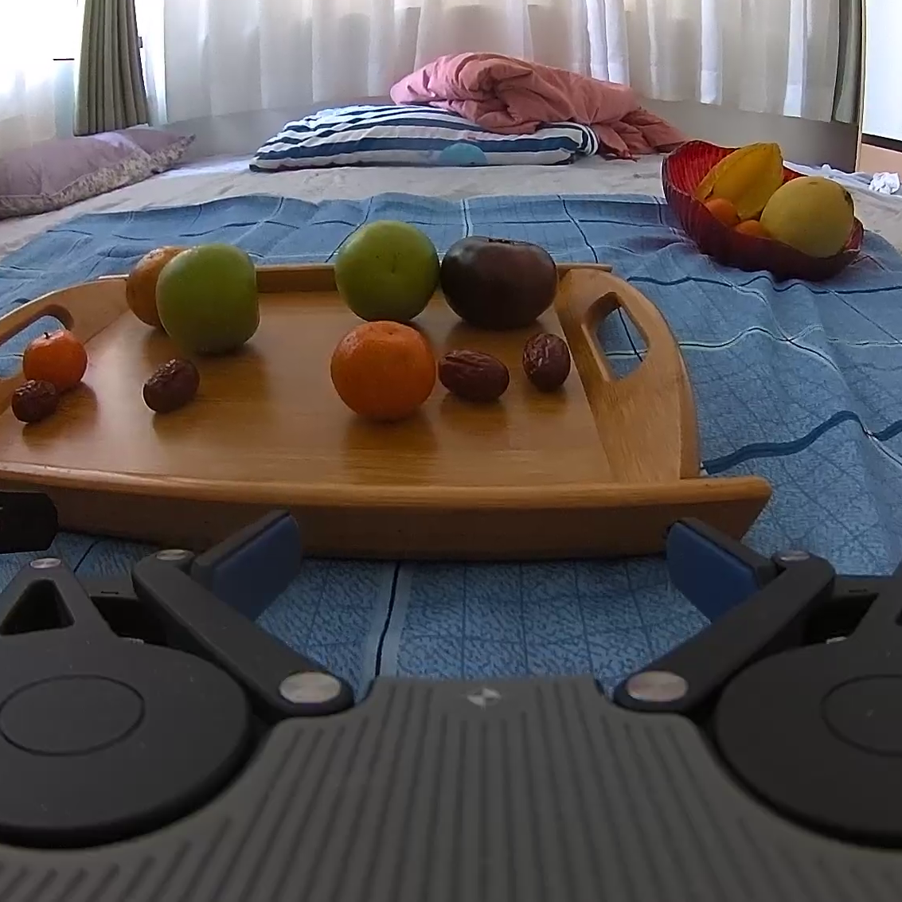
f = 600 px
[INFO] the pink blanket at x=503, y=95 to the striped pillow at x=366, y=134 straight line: 283 millimeters.
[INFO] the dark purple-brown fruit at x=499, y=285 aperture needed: 62 millimeters.
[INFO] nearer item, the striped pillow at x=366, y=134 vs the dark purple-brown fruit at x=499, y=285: The dark purple-brown fruit.
